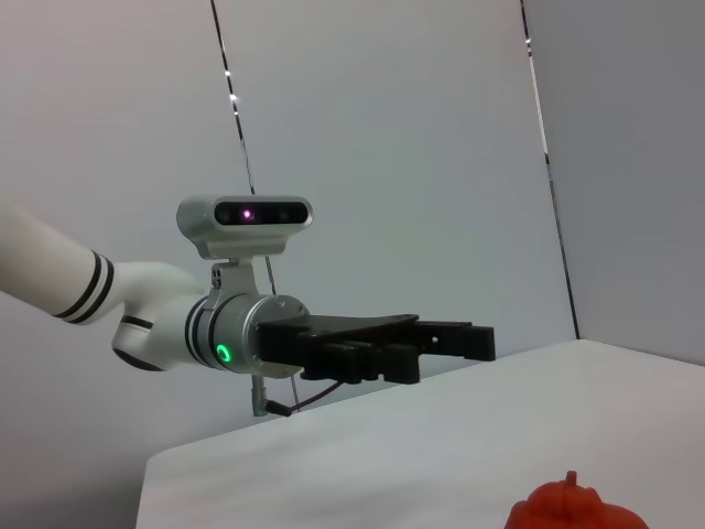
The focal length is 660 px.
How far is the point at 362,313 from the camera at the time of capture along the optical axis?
0.88 metres

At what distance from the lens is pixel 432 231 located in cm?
89.6

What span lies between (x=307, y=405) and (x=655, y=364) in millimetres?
425

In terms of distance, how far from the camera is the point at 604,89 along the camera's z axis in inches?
30.78

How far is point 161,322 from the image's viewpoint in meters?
0.53

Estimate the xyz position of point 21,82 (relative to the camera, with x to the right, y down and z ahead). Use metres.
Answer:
(-0.389, -0.212, 0.775)

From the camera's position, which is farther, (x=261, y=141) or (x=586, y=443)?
(x=261, y=141)

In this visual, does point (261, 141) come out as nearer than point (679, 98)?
No

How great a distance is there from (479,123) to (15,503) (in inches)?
28.99

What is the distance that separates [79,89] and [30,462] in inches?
17.20

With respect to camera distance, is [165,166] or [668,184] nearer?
[668,184]

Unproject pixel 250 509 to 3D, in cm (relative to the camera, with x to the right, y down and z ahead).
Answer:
(-9.5, 21.2, 58.3)

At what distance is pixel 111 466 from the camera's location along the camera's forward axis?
2.620 ft

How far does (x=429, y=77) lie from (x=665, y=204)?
336 millimetres

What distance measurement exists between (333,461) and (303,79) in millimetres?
470

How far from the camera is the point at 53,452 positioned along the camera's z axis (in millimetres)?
783

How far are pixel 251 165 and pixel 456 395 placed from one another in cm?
37.9

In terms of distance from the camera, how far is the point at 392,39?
86.6cm

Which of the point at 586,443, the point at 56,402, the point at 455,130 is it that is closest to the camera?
the point at 586,443

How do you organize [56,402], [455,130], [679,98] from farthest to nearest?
[455,130]
[56,402]
[679,98]

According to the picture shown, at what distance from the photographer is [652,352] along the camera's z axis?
0.81m

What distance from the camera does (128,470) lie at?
0.80 m

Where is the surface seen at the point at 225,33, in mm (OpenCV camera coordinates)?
(-165, -285, 823)
